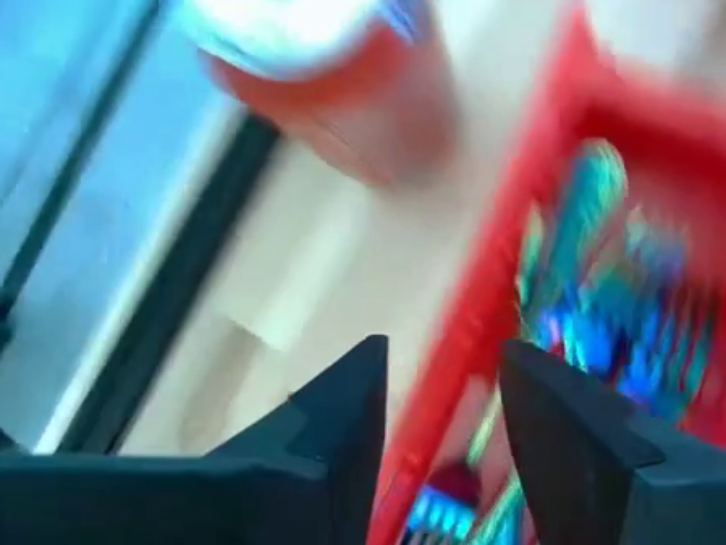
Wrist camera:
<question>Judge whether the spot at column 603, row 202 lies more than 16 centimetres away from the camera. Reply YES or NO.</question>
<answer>YES</answer>
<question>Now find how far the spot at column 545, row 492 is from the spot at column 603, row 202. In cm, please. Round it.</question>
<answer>Roughly 16 centimetres in a straight line.</answer>
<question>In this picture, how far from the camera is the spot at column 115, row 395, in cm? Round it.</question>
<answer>It's roughly 28 centimetres from the lens.</answer>
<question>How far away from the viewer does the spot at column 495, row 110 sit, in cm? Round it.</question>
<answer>Around 23 centimetres.</answer>
